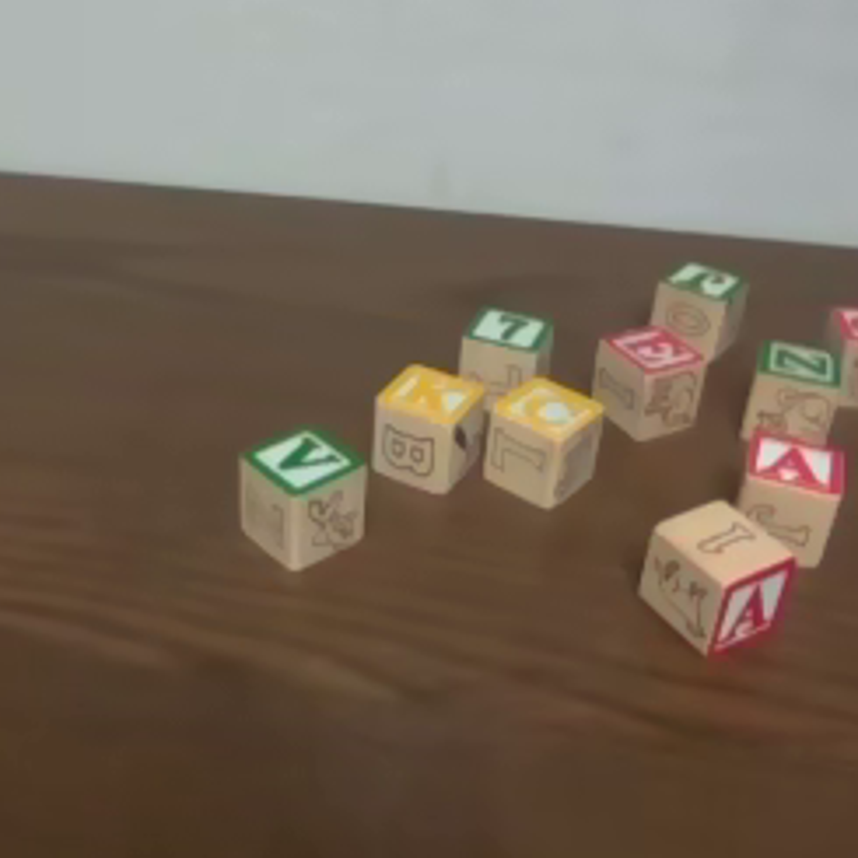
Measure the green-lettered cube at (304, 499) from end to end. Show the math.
True size ≈ 4.4 cm
Edges: (304, 432), (304, 569)
Apparent size = 569 - 432 = 137 px
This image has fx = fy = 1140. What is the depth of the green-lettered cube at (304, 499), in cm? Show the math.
Distance from the camera = focal length × true size / apparent size = 1140 × 4.4 / 137 = 36.6 cm
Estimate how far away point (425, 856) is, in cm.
27.8
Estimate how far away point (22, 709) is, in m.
0.314
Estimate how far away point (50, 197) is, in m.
0.623
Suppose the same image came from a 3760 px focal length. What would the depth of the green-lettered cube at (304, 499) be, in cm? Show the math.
Distance from the camera = focal length × true size / apparent size = 3760 × 4.4 / 137 = 120.8 cm
